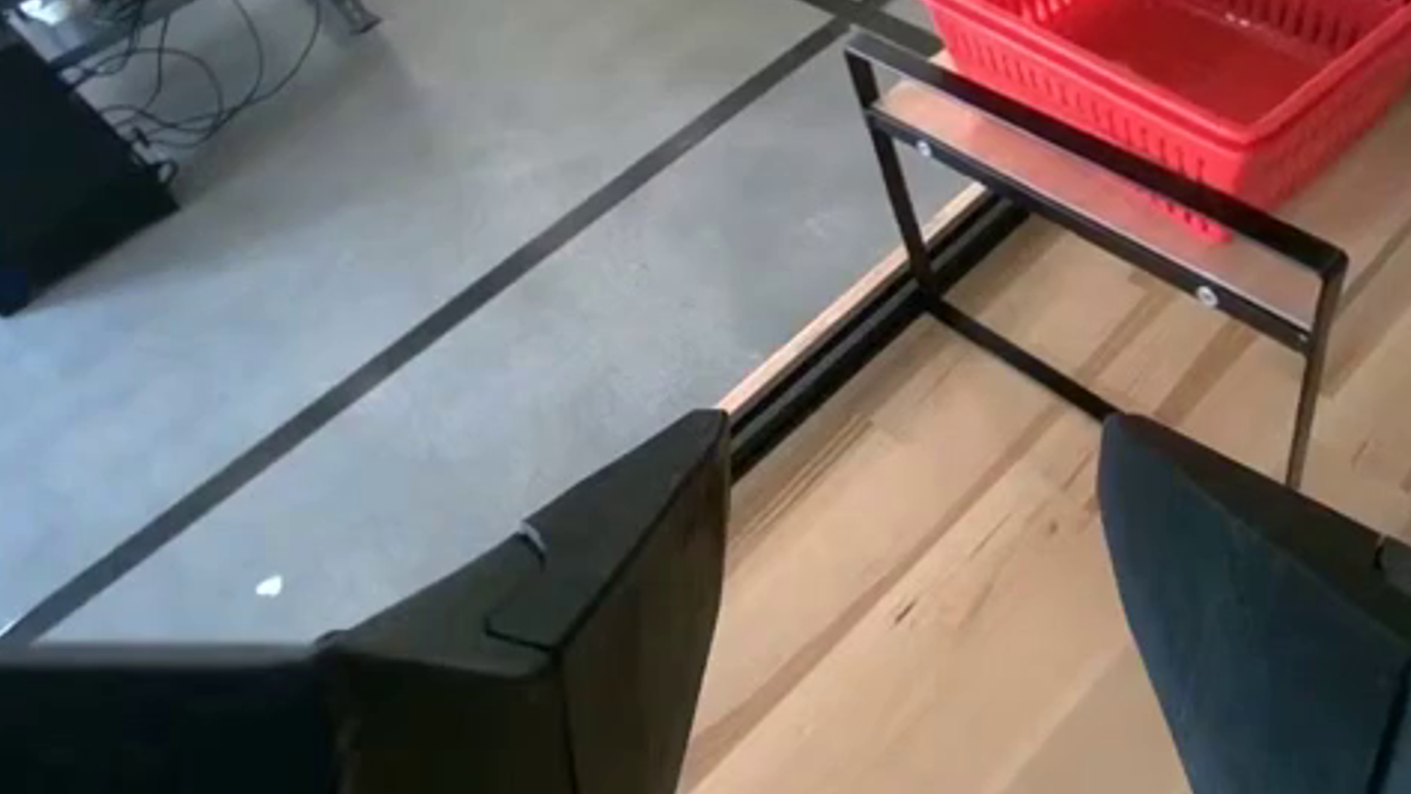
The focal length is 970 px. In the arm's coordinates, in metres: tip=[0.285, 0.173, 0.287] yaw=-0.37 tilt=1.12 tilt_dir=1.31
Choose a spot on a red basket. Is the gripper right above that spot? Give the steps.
Red basket: pixel (1191, 4)
Going straight down, the gripper lands: below the image
Offset right in the image ≈ 0.107 m
Offset up in the image ≈ 0.313 m
Image right, in the arm's axes = (cos(yaw), sin(yaw)) = (cos(-0.37), sin(-0.37)) = (0.932, -0.362)
Image up, in the arm's axes = (-sin(yaw), cos(yaw)) = (0.362, 0.932)
Move = offset right * image right + offset up * image up = 0.107 * (0.932, -0.362) + 0.313 * (0.362, 0.932) = (0.213, 0.253) m
New position = tip + move = (0.285, 0.173) + (0.213, 0.253) = (0.498, 0.426) m
Distance to move = sqrt(0.213^2 + 0.253^2) = 0.331 m
Lined up (within 0.02 m)? 0.331 >= 0.02, so no
